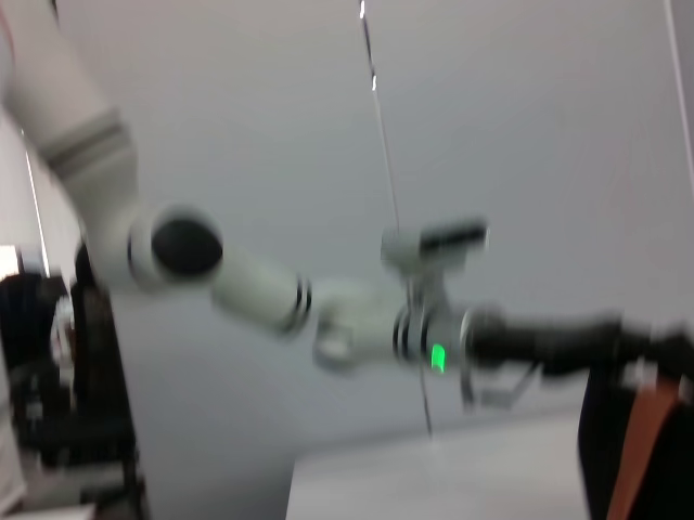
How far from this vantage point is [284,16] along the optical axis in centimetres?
87.8

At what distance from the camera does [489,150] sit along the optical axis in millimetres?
894

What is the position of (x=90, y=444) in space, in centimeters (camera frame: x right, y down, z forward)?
(-77.4, 53.8, 194.5)

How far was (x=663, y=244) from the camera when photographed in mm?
911

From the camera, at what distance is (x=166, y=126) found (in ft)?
2.880

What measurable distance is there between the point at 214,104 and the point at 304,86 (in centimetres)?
12.2

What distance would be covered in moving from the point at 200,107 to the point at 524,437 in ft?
1.951

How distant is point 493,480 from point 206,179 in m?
0.521

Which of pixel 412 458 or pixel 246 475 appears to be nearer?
pixel 412 458

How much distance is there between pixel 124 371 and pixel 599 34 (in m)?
0.789

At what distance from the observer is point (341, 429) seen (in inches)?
36.08

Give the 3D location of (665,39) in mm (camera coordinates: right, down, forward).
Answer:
(419, -300, 895)

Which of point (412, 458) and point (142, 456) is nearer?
point (412, 458)

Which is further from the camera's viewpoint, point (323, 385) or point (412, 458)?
point (323, 385)

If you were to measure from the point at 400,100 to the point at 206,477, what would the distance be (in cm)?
58.3

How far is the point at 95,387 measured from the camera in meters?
2.014

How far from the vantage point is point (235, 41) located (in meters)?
0.876

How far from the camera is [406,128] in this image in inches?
35.00

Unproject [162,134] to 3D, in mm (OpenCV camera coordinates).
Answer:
(-256, -169, 878)

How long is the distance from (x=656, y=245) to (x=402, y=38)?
0.448 meters

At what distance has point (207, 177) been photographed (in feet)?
2.900
